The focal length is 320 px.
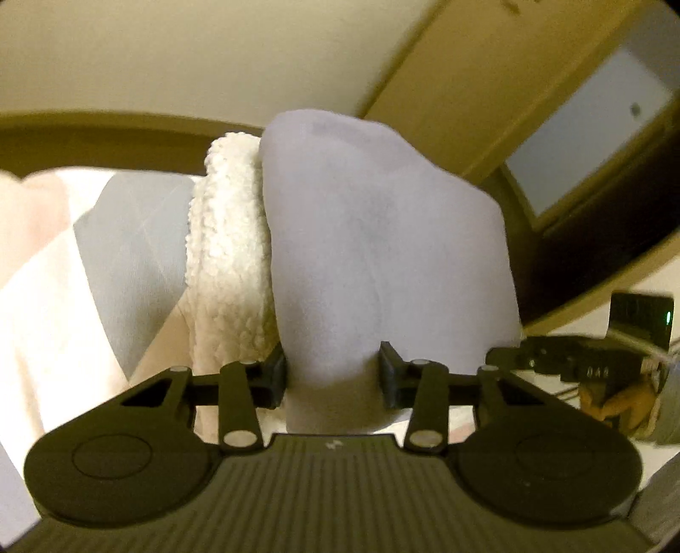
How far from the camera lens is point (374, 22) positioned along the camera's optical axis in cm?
79.2

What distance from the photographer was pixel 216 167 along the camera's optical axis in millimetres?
190

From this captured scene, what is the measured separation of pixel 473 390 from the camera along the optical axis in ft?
0.291

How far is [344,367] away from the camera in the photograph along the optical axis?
125mm

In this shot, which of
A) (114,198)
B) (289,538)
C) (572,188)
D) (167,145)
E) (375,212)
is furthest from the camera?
(572,188)

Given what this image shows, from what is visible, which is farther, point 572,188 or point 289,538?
point 572,188

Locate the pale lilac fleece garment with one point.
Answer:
[383,238]

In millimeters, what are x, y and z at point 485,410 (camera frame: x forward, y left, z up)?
(73, -41, -37)

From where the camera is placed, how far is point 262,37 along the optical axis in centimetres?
77.8

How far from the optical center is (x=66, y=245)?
0.170 meters

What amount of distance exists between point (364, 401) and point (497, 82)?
110.3 centimetres

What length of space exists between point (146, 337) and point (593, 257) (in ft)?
9.268

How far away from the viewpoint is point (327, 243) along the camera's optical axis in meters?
0.142

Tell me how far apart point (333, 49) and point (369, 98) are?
27.2 centimetres

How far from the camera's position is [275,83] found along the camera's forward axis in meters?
0.955

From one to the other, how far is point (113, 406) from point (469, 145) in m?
1.323

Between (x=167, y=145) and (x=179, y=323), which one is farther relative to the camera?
(x=167, y=145)

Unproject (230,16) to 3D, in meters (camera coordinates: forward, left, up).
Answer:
(0.681, 0.309, 0.764)
